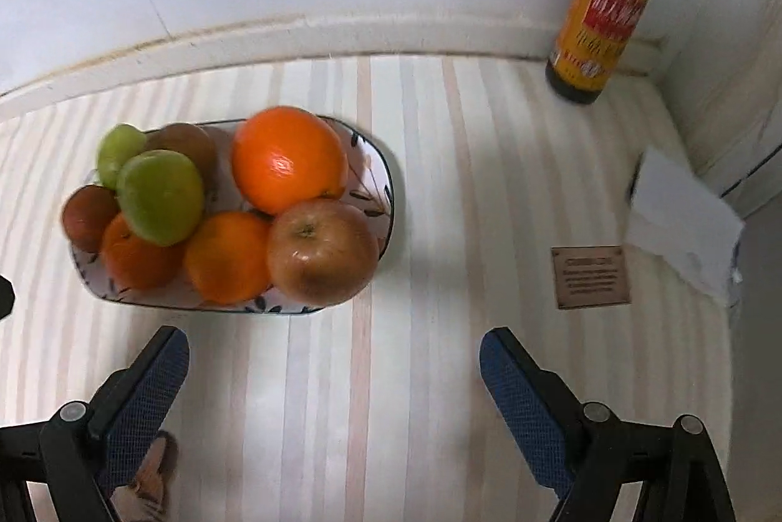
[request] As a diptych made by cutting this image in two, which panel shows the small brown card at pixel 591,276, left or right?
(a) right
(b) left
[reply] (a) right
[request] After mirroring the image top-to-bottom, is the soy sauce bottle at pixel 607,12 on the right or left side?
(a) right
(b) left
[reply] (a) right
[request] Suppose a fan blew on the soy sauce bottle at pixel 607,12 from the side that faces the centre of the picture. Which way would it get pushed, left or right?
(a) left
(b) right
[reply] (b) right
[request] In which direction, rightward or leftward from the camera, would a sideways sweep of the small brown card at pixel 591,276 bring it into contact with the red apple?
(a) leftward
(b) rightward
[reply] (a) leftward
